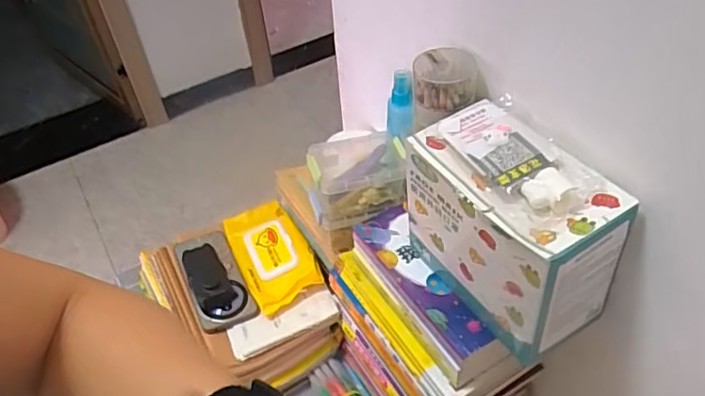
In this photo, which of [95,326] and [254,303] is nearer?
[95,326]

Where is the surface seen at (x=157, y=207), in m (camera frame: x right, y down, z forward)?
(-0.603, 0.031, 1.789)

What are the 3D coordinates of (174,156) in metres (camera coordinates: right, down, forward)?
(-0.593, -0.137, 1.925)

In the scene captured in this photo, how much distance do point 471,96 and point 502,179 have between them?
122 millimetres

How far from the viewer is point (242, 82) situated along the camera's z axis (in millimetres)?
2543

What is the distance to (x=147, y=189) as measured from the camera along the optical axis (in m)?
1.876

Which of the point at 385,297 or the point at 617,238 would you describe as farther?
the point at 385,297

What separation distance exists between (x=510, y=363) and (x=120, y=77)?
6.108 ft

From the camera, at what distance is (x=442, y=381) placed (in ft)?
1.960

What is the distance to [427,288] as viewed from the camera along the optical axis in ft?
2.020

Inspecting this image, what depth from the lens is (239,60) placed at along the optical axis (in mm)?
1960

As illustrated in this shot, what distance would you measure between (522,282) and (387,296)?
216 mm

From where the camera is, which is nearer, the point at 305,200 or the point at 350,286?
the point at 350,286

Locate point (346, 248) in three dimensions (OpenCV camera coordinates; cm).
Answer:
(-0.8, 6.6, 75.3)

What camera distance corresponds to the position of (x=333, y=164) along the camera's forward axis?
755mm

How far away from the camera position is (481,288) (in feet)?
1.769

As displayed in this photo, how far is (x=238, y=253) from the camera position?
85.5 centimetres

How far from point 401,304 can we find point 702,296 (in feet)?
0.956

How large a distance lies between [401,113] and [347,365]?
1.209 ft

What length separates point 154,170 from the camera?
6.246 feet

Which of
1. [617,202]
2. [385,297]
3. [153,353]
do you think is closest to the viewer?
[153,353]

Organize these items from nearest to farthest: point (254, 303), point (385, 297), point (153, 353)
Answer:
point (153, 353)
point (385, 297)
point (254, 303)

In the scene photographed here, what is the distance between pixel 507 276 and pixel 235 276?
46.3 centimetres
